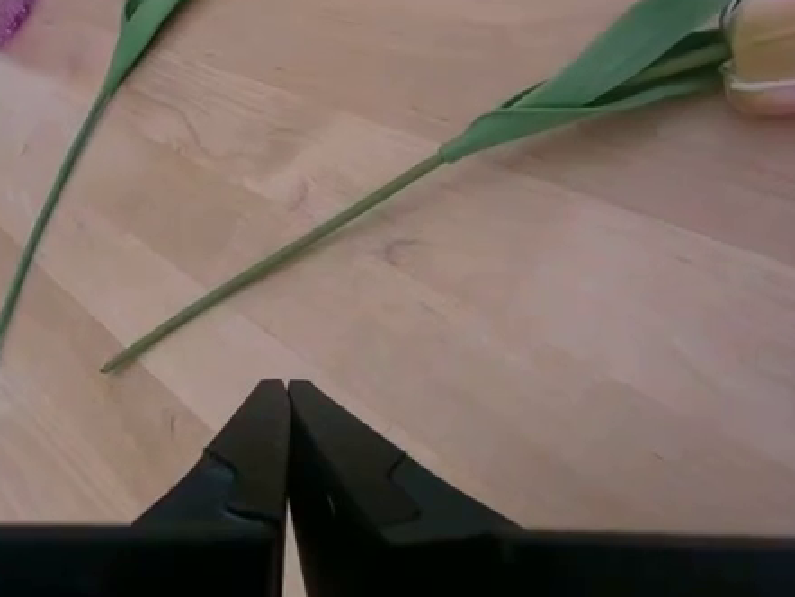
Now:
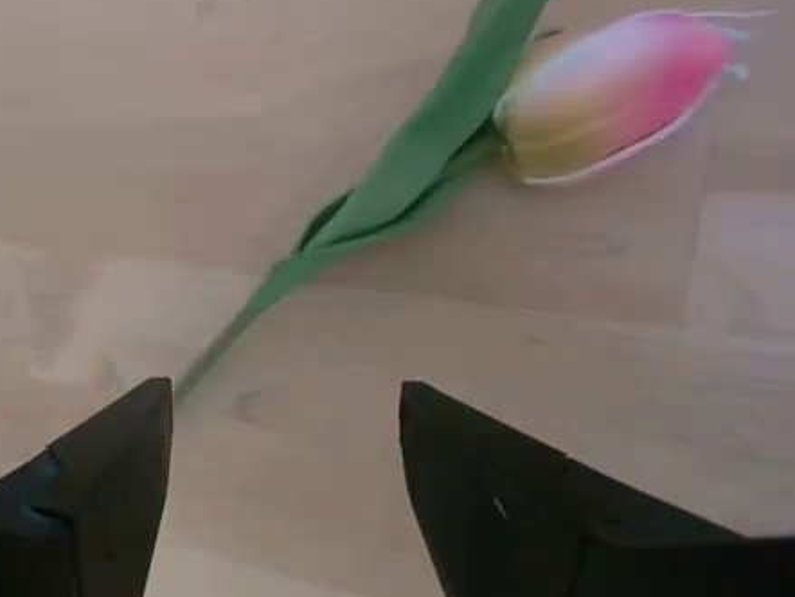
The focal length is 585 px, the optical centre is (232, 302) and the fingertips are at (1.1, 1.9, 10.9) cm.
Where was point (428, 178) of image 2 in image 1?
[641, 65]
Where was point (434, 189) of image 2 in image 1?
[642, 88]
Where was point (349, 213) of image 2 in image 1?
[553, 83]
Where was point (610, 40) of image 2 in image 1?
out of view
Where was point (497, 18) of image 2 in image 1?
out of view
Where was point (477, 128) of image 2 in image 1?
[705, 30]
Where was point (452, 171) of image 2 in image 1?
[666, 68]
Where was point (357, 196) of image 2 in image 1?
[567, 69]
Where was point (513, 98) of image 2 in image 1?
out of view
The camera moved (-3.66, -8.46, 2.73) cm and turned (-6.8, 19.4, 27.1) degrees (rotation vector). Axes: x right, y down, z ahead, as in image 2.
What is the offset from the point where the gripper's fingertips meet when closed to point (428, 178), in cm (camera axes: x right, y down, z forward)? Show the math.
Same point in image 1: (641, 65)
Lens distortion: small
With the camera's turn undone = (641, 65) rotated by (6.8, -19.4, -27.1) degrees = (268, -92)
Parallax in y = -92 − 178 = -270 px
Pixels from centre = -92 − 302 = -394 px
Depth = (focal length × move down − pixels from centre × move ahead) ÷ parallax = (585 × (-8.46) − (-394) × 2.73) ÷ (-270) = (-4949.1 − (-1075.62)) ÷ (-270) = -3873.48 ÷ (-270) = 14.3 cm
Right of the camera = (x − centre x) × depth ÷ focal length = (428 − 232) × 14.3 ÷ 585 = 4.8 cm
Down from the camera = (y − centre y) × depth ÷ focal length = (178 − 302) × 14.3 ÷ 585 = -3.0 cm
From the fingertips = (right, down, depth) − fingertips = (4.8, -3.0, 14.3) − (1.1, 1.9, 10.9) = (3.7, -4.9, 3.4) cm
If I closed now, would that point be between the fingertips? no
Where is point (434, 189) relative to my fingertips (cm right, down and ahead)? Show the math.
Same point in image 1: (642, 88)
Lens distortion: small
With the camera's turn undone = (642, 88) rotated by (6.8, -19.4, -27.1) degrees = (278, -71)
Parallax in y = -71 − 189 = -260 px
Pixels from centre = -71 − 302 = -373 px
Depth = (focal length × move down − pixels from centre × move ahead) ÷ parallax = (585 × (-8.46) − (-373) × 2.73) ÷ (-260) = (-4949.1 − (-1018.29)) ÷ (-260) = -3930.81 ÷ (-260) = 15.1 cm
Right of the camera = (x − centre x) × depth ÷ focal length = (434 − 232) × 15.1 ÷ 585 = 5.2 cm
Down from the camera = (y − centre y) × depth ÷ focal length = (189 − 302) × 15.1 ÷ 585 = -2.9 cm
From the fingertips = (right, down, depth) − fingertips = (5.2, -2.9, 15.1) − (1.1, 1.9, 10.9) = (4.1, -4.8, 4.2) cm
If I closed now, would that point be between the fingertips? no
